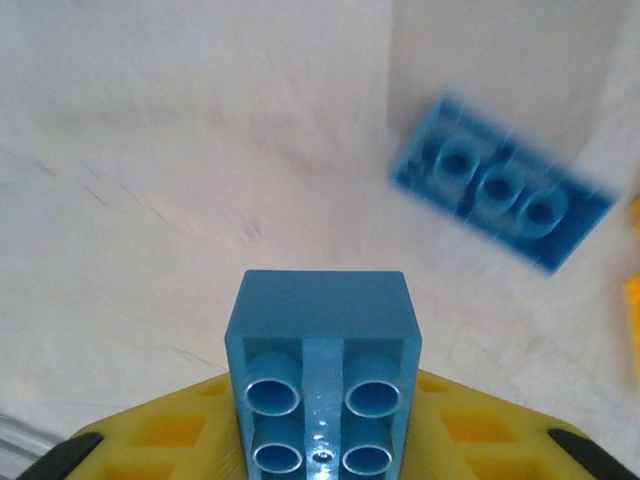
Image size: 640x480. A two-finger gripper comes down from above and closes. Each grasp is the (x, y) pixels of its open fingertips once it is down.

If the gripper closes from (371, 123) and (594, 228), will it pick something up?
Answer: Yes

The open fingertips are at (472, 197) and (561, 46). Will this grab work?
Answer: No

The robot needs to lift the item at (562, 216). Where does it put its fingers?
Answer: [[441, 239], [533, 111]]

